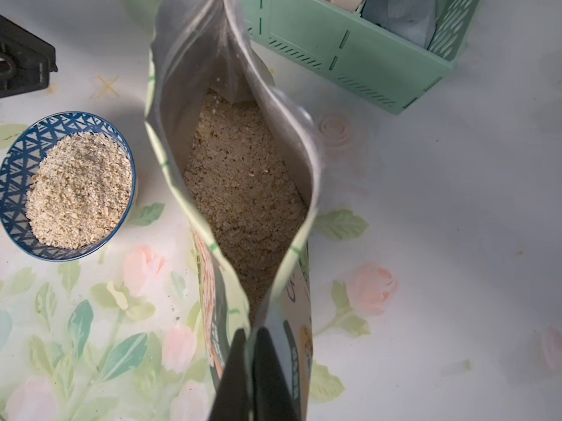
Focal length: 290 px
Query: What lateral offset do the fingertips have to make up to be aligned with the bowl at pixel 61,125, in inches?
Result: Left by 6.7 in
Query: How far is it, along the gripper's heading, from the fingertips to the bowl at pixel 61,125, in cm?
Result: 19.2 cm
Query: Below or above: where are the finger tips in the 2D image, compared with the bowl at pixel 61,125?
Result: Below
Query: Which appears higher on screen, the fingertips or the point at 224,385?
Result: The fingertips
